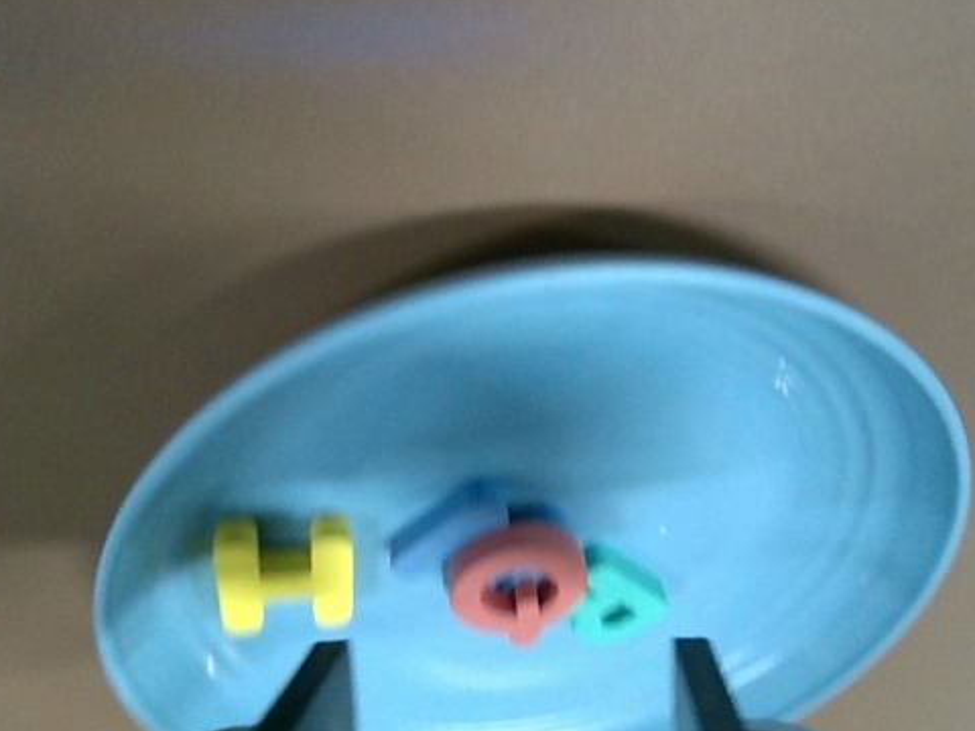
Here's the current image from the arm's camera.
| forward gap from the gripper tips along the gripper's pointing direction to the blue plate near (720, 423) (centimeters) | 2.2 |
| end effector centering move for the blue plate near (720, 423) (centimeters; use signs: + is right and up) | [4.6, 4.8] |
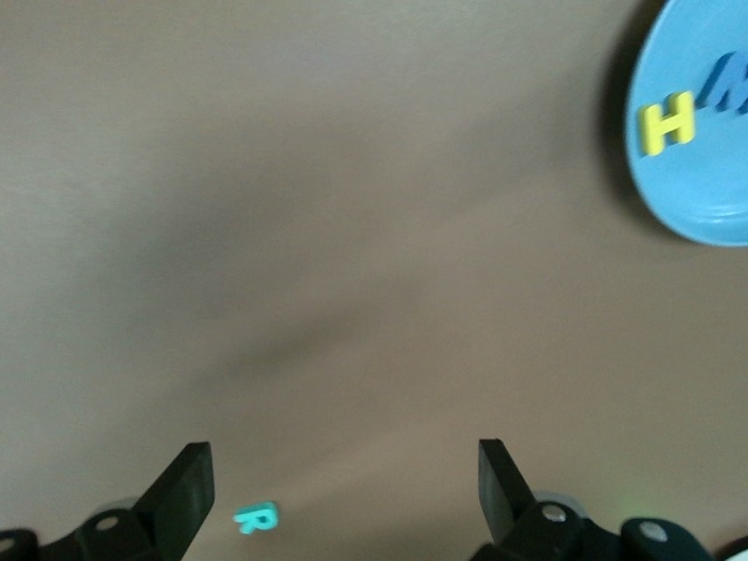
| forward gap from the gripper tips along the gripper's pointing direction to the blue plate near (692, 184) (centimeters) | 14.6 |
| end effector centering move for the blue plate near (692, 184) (centimeters; positive means right and up) | [22.3, 10.9] |
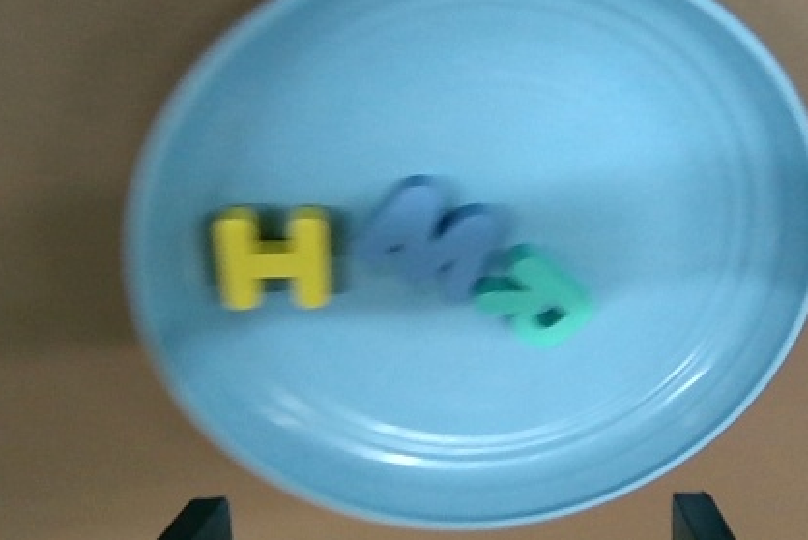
| forward gap from the gripper tips along the gripper's pointing direction to the blue plate near (557, 78) (centimeters) | 5.3 |
| end effector centering move for the blue plate near (557, 78) (centimeters; count right and up as positive) | [2.6, 9.6] |
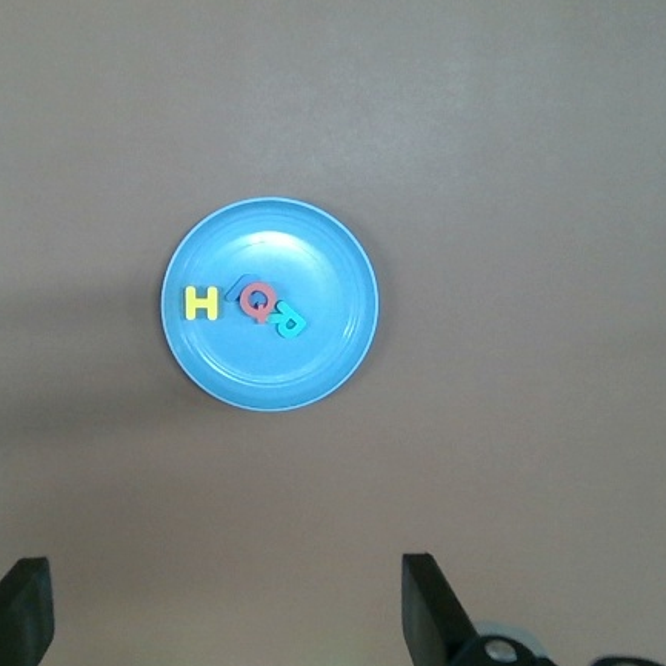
| forward gap from the gripper tips along the gripper's pointing direction to the blue plate near (269, 289) (centimeters) | 39.5 |
| end effector centering move for the blue plate near (269, 289) (centimeters; use signs: + is right and up) | [1.6, 6.7] |
